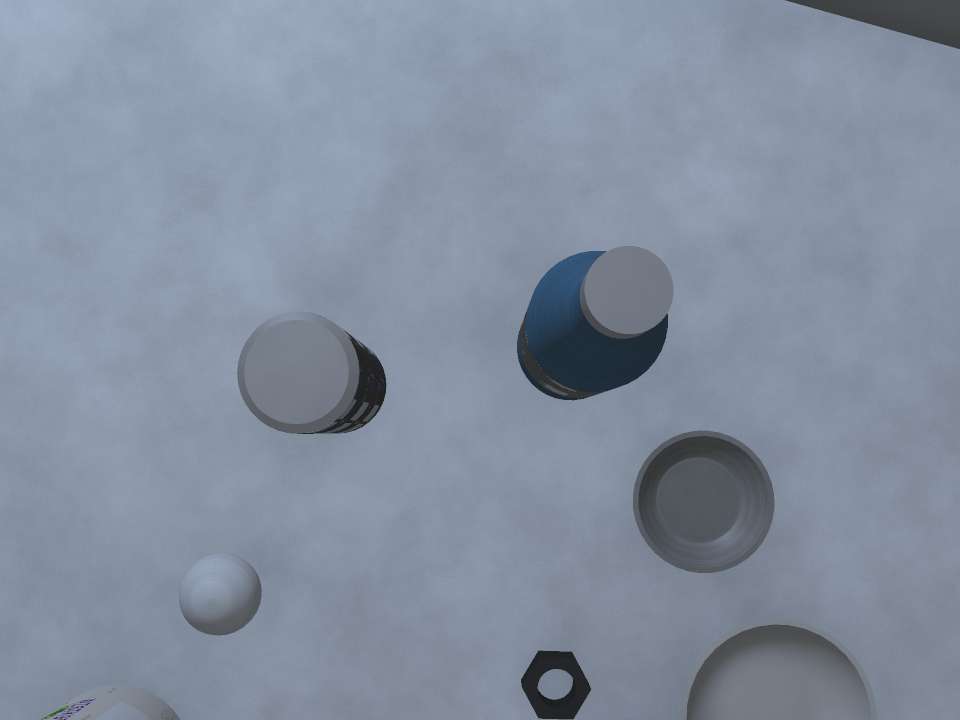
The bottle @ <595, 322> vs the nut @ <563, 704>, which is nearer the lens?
bottle
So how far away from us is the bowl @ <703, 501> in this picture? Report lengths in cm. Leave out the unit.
56.5
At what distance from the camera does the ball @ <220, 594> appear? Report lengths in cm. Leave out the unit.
52.4
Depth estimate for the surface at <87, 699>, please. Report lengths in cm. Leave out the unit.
52.7
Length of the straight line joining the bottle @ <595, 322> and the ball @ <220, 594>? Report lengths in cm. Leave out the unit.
27.9
